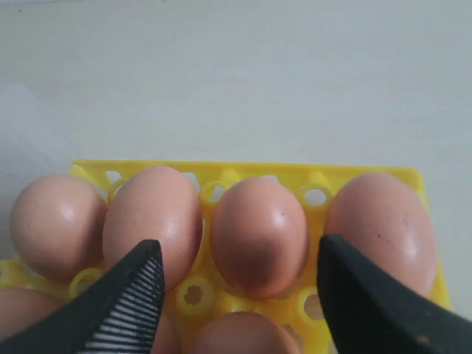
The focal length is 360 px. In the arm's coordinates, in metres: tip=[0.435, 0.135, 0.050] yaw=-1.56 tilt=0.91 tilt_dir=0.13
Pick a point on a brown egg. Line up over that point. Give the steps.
Brown egg: at (259, 235)
Spot straight below the gripper: (245, 280)
Offset right in the picture ≈ 0.007 m
Offset up in the picture ≈ 0.013 m
Picture right, in the arm's axes = (cos(yaw), sin(yaw)) = (cos(-1.56), sin(-1.56)) = (0.011, -1.000)
Picture up, in the arm's axes = (-sin(yaw), cos(yaw)) = (1.000, 0.011)
Move = offset right · picture right + offset up · picture up = 0.007 · (0.011, -1.000) + 0.013 · (1.000, 0.011) = (0.013, -0.007) m
New position = tip + move = (0.435, 0.135) + (0.013, -0.007) = (0.448, 0.128) m
Distance to move = √(0.013² + (-0.007)²) = 0.015 m
Already lined up (within 0.02 m)? 0.015 < 0.02, so yes
